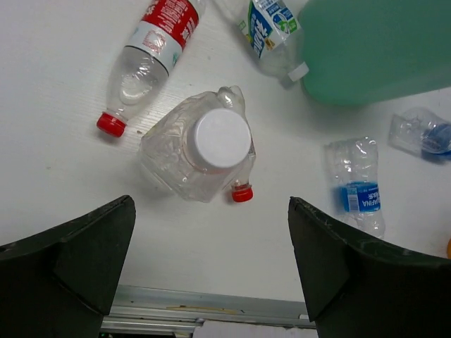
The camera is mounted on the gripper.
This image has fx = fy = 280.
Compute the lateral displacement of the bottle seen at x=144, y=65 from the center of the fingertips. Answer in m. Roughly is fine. 0.09 left
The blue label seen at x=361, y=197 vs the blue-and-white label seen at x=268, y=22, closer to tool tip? blue-and-white label
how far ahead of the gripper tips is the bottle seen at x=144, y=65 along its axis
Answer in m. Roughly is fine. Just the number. 0.23
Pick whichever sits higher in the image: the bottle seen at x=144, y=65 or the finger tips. the bottle seen at x=144, y=65
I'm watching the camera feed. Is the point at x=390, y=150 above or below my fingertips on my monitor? above
